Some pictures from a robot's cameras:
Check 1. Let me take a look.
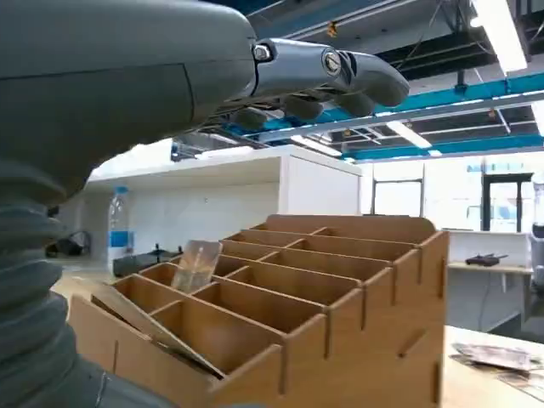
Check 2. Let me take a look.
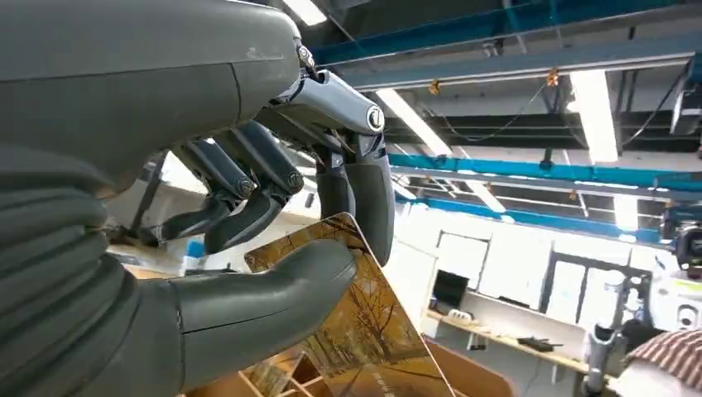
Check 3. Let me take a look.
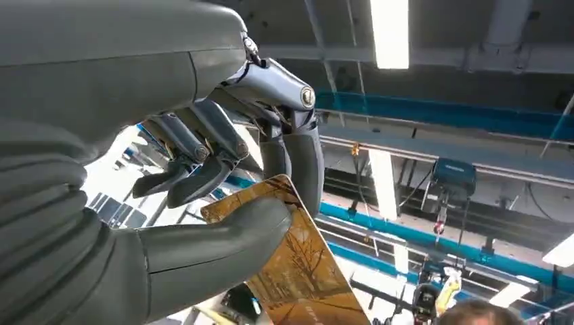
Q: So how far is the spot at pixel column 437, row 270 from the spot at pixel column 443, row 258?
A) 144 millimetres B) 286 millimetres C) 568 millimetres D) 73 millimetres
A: A) 144 millimetres
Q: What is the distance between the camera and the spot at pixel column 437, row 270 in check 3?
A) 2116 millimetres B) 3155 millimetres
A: B) 3155 millimetres
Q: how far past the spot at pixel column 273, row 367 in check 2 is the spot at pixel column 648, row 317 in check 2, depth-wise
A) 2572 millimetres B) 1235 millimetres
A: B) 1235 millimetres
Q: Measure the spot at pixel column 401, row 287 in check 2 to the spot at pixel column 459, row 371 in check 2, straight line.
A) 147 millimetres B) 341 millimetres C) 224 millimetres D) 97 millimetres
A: B) 341 millimetres
